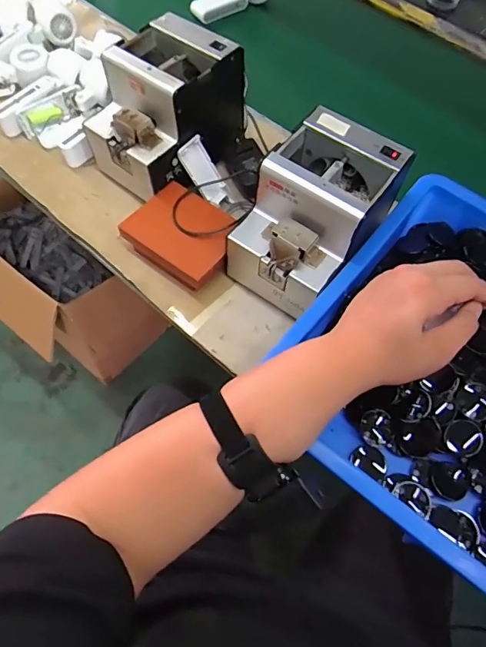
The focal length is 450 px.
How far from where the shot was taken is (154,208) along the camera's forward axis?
0.578 meters

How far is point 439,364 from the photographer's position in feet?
1.185

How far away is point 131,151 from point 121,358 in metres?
0.749

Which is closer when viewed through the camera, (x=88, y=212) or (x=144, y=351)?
(x=88, y=212)

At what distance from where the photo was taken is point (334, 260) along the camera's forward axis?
1.644ft

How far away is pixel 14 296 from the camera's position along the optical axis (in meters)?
0.997

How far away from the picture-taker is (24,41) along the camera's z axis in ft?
2.359

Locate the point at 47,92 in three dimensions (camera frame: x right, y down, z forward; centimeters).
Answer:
(-29.3, -34.6, 67.5)

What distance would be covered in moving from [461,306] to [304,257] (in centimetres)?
17.5

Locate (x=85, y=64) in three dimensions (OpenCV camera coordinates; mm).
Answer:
(-237, -390, 680)

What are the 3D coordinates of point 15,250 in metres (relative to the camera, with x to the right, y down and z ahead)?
(-0.531, -0.170, 1.056)

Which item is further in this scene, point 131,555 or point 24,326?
point 24,326

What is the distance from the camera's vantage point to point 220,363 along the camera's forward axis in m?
0.519

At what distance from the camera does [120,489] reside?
34.7cm

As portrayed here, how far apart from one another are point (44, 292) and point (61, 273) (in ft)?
0.179

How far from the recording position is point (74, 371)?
1310 millimetres

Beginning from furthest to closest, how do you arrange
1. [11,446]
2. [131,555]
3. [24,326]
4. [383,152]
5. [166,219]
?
[11,446]
[24,326]
[166,219]
[383,152]
[131,555]

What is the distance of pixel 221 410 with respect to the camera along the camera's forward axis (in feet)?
1.235

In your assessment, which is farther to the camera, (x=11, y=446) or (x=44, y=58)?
(x=11, y=446)

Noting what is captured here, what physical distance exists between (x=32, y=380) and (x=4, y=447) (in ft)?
0.622

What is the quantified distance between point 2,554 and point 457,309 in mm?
387

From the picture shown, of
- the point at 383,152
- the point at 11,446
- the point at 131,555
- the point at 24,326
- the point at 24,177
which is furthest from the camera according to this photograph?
the point at 11,446

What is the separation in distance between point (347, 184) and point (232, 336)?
0.231 metres
